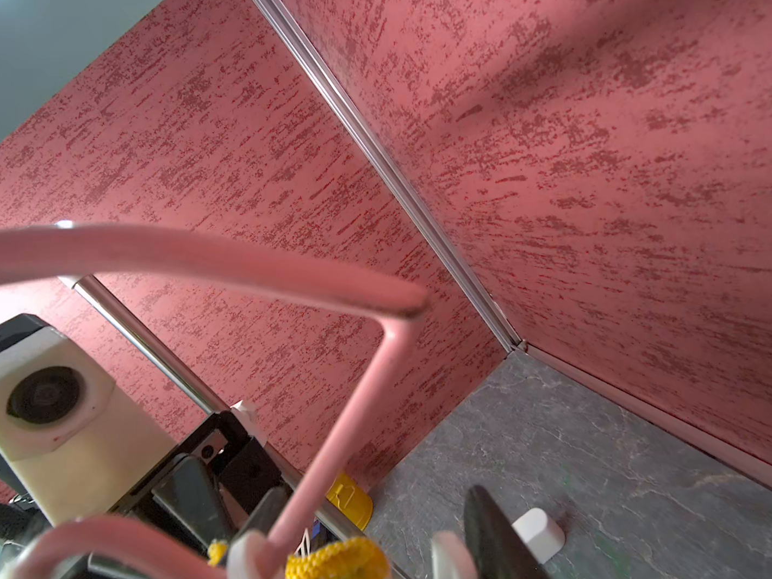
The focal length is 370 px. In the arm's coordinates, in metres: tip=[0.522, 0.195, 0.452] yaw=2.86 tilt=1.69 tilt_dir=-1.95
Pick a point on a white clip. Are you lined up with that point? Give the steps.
White clip: pixel (244, 570)
Spot straight below the gripper: (376, 509)
Gap right in the image ≈ -0.012 m
Gap up in the image ≈ -0.026 m
Image right, in the arm's axes = (cos(yaw), sin(yaw)) = (cos(2.86), sin(2.86)) = (-0.961, 0.278)
Image up, in the arm's axes = (-sin(yaw), cos(yaw)) = (-0.278, -0.961)
Move = gap right * image right + gap up * image up = -0.012 * (-0.961, 0.278) + (-0.026) * (-0.278, -0.961) = (0.019, 0.022) m
Target = tip + move = (0.522, 0.195) + (0.019, 0.022) = (0.541, 0.217) m
Distance to move = sqrt(0.019^2 + 0.022^2) = 0.029 m
Lined up (within 0.02 m)? 0.029 >= 0.02, so no
